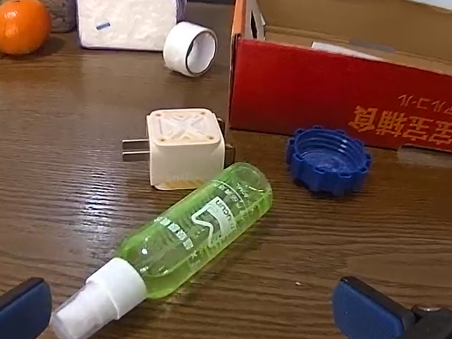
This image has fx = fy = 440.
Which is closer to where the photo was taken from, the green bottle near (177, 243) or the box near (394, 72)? The green bottle
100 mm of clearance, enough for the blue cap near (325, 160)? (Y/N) Y
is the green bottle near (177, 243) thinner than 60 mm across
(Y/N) Y
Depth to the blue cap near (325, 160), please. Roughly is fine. About 271 mm
